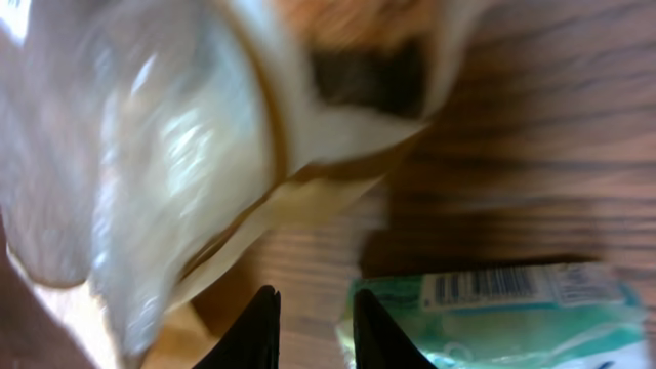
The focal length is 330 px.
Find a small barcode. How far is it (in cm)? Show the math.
Position in the image: (493, 285)
Edge pixels: (435, 291), (534, 281)
Span in pixels = √((534 - 435)² + (291 - 281)²) = 100 px
True span ≈ 2.8 cm
Distance = focal length · true span / span in pixels = 330 · 2.8 / 100 = 9.2 cm
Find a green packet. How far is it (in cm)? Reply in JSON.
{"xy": [543, 317], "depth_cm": 8.3}
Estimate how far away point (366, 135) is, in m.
0.105
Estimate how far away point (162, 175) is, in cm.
13.6
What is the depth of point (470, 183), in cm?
10.0
